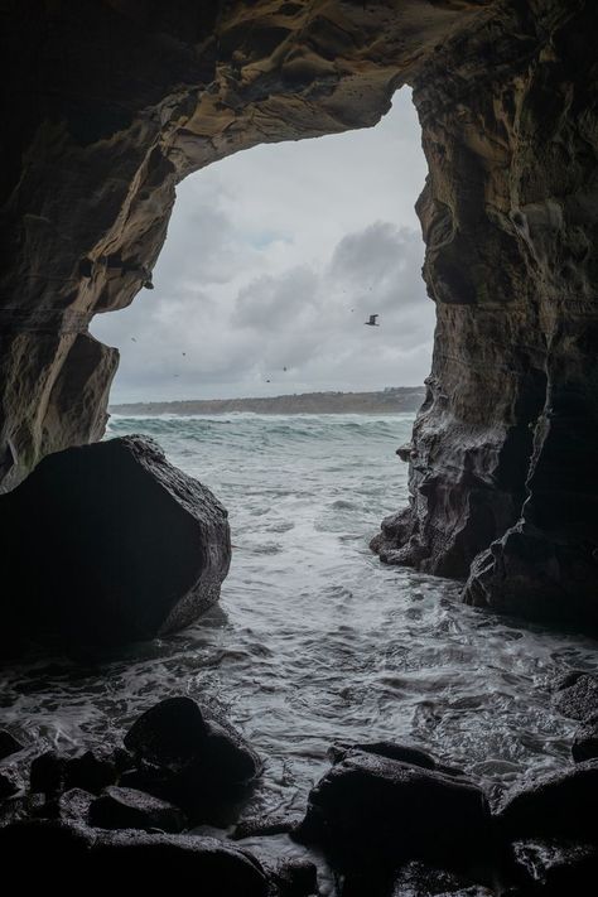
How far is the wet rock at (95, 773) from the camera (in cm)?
330.1
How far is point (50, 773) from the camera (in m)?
3.242
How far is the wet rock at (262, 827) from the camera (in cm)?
310.7
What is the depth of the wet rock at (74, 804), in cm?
294.5
